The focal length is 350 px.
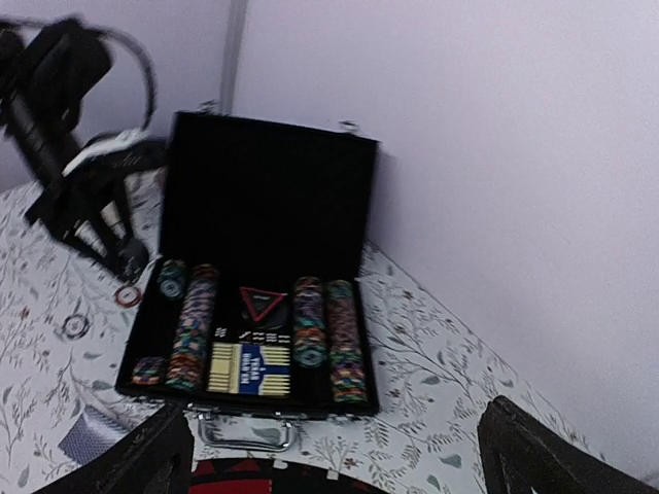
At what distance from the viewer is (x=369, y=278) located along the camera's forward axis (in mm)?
569

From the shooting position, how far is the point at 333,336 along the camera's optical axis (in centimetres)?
42.3

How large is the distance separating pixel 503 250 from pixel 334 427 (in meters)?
0.320

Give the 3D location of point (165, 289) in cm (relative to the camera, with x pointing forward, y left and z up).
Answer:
(43.0, 22.1, -6.0)

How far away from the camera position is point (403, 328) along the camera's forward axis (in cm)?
50.3

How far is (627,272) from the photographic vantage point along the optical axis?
0.319 metres

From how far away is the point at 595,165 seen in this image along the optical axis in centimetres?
32.1

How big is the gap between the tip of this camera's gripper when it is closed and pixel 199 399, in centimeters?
29.0

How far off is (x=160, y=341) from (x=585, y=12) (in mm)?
643

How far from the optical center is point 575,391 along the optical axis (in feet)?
1.324

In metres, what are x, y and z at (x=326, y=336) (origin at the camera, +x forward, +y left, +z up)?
(0.430, 0.005, -0.114)

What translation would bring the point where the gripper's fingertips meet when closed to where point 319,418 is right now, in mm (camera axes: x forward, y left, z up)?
(278, 14, -148)

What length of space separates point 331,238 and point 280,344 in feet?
0.562

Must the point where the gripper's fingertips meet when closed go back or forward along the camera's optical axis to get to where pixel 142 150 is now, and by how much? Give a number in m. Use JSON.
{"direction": "forward", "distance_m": 0.155}

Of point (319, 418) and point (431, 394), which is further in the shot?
point (431, 394)

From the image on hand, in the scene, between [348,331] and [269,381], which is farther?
[348,331]

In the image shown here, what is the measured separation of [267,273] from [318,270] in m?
0.076

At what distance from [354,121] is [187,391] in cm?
48.1

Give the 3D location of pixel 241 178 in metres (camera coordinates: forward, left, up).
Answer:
(0.471, 0.124, 0.092)

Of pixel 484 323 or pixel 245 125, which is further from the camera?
pixel 484 323

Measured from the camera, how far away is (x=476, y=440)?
382 mm

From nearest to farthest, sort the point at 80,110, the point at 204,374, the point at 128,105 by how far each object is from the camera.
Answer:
the point at 80,110
the point at 204,374
the point at 128,105

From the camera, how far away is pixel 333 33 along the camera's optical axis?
1.777 feet

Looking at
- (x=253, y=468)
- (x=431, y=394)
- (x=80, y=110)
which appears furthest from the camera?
(x=431, y=394)

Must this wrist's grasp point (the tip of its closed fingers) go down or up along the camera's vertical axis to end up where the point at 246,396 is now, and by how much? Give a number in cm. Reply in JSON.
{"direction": "down", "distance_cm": 11.0}

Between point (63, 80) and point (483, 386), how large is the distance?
0.606m

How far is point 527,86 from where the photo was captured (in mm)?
353
